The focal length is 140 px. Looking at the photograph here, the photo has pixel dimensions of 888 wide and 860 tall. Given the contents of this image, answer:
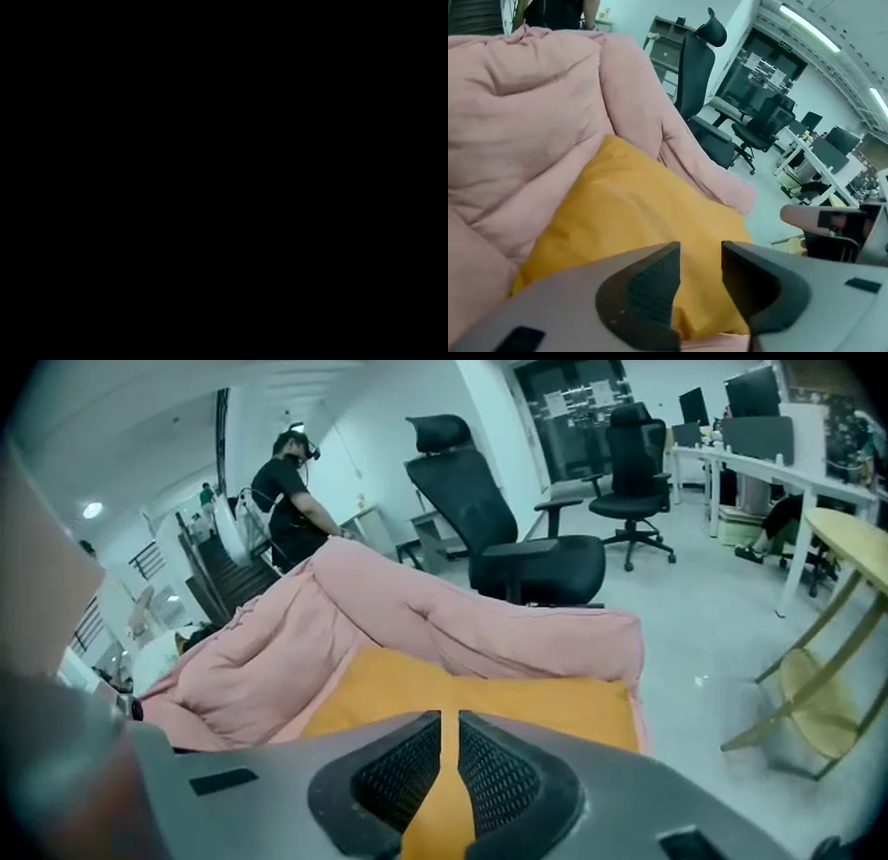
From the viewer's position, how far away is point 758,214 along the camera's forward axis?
1.273 metres

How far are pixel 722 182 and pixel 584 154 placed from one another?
38.3cm

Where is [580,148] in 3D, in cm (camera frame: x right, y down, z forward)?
(-18.9, -5.8, 29.7)

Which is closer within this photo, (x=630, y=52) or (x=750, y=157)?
(x=630, y=52)

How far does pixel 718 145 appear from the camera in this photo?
3.150 feet

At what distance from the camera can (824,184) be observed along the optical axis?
4.426 feet

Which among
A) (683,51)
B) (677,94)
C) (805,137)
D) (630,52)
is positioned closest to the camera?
(630,52)

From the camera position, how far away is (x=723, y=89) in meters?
3.589

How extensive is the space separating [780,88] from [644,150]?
4498 millimetres

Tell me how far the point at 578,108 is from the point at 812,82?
193.06 inches

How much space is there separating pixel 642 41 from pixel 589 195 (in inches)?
96.82

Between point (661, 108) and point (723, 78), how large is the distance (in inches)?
168.04

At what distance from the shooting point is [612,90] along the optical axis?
32.3 cm

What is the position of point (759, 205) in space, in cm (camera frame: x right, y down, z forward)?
(98.8, 33.9, 137.7)

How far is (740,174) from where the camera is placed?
168.8 cm

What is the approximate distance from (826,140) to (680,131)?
7.368ft

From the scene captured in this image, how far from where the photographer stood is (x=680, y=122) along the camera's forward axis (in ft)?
1.372

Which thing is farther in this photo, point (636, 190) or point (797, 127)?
point (797, 127)

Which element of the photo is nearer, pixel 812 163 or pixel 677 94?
pixel 677 94

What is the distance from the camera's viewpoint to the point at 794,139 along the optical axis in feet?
6.018

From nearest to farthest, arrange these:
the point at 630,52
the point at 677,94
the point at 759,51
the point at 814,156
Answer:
1. the point at 630,52
2. the point at 677,94
3. the point at 814,156
4. the point at 759,51

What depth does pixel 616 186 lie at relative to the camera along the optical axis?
0.220 metres

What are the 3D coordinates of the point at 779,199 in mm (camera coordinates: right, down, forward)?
(1485, 341, 1590)
